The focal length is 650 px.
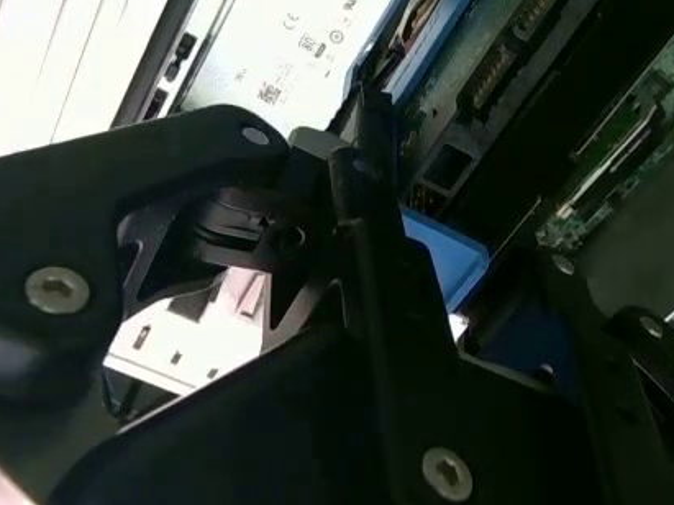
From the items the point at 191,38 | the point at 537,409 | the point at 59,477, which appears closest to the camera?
the point at 59,477

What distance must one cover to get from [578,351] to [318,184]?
0.051 meters

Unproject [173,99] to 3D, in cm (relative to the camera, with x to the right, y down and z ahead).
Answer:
(-8.1, -7.7, 32.6)

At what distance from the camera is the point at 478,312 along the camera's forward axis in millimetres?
129

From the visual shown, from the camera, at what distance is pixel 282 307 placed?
0.358ft

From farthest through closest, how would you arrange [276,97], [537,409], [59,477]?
[276,97] → [537,409] → [59,477]

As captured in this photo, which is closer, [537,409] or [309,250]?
[537,409]

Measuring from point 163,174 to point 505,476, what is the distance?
5.9 cm

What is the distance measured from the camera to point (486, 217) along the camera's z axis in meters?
0.125

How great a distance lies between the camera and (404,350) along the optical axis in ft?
0.253

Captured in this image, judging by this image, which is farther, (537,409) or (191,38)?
(191,38)

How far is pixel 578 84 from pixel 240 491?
8.4cm

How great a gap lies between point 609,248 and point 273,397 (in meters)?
0.475

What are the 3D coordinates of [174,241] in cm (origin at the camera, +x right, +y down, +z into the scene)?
(-2.5, -0.2, 10.3)

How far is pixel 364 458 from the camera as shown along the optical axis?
68 millimetres

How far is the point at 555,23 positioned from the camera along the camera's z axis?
0.106 m

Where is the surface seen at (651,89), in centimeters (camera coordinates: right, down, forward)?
(23.1, -11.9, 45.1)

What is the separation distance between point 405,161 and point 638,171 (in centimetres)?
42.7

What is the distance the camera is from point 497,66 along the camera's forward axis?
0.114 metres

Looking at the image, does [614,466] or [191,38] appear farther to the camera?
[191,38]

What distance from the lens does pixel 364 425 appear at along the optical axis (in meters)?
0.071

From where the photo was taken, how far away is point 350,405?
0.250ft
